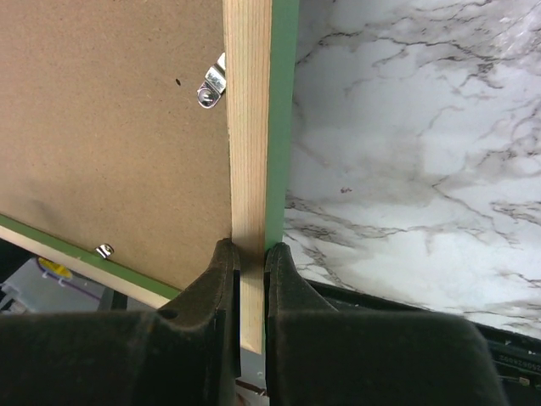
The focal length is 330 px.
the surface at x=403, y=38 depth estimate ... 14 cm
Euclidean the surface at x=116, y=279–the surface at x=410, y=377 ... 20 cm
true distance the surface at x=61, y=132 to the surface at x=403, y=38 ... 17 cm
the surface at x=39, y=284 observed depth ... 61 cm
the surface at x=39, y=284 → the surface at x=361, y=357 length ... 73 cm
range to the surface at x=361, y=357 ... 3 cm
